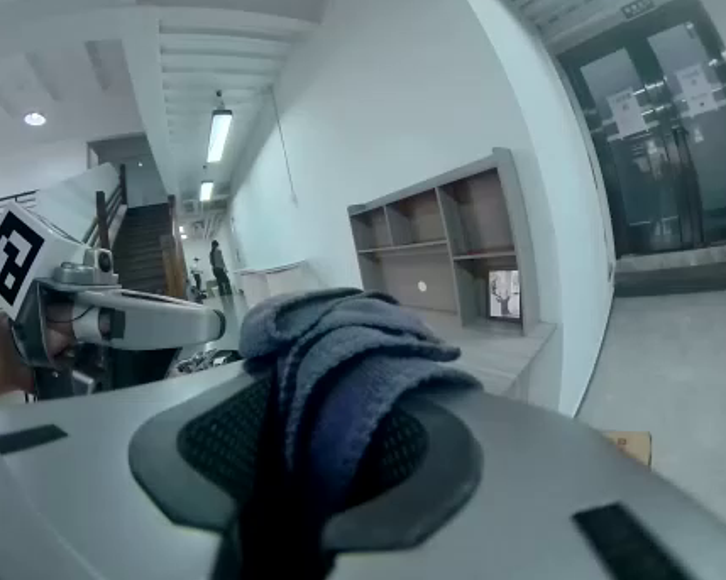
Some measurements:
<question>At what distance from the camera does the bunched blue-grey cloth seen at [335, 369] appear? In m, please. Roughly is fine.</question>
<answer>0.1 meters.</answer>
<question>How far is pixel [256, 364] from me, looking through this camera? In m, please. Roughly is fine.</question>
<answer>0.1 meters.</answer>
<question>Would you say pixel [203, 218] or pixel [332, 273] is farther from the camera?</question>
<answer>Pixel [203, 218].</answer>
